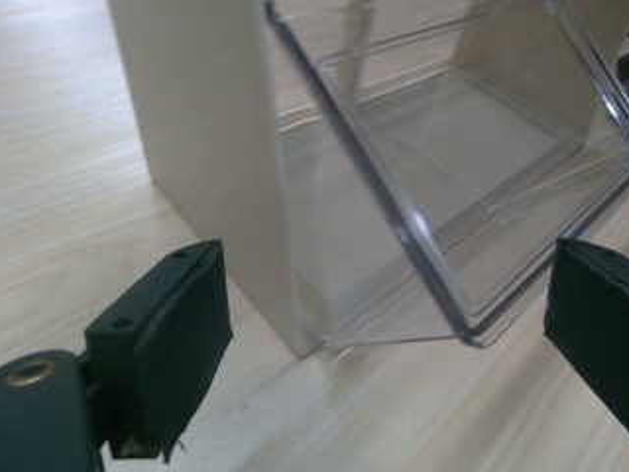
Input: Less than 20cm from the camera: is that where the surface at (274, 431) is?
Output: Yes
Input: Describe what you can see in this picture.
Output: A box-like container with clear plastic parts and cream sides sits on a pale surface. Its slanted front is see-through, so its inside is visible. The dark jaws of a gripper reach in from the left and right edges.
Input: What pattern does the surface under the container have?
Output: A faint wood grain
Input: Would the surface at (6, 97) be farther from the viewpoint than the cream side panel near (209, 148)?
Output: Yes
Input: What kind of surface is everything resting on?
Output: Everything rests on a light, wood-look surface.
